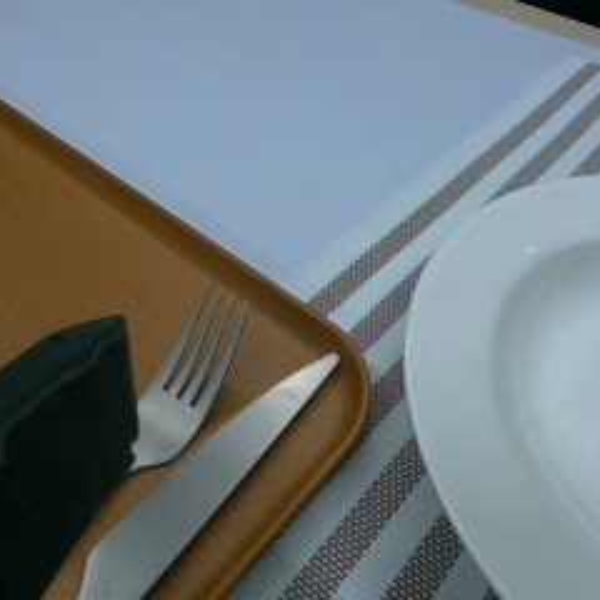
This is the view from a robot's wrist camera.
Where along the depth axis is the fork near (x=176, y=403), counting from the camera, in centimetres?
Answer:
18.2 cm
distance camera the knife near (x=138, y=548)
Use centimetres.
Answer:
15.2 cm
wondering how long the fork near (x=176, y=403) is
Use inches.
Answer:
2.8 in
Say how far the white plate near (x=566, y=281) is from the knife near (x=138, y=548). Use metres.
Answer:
0.175 m
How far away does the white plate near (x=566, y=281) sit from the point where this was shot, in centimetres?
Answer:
21.4 cm
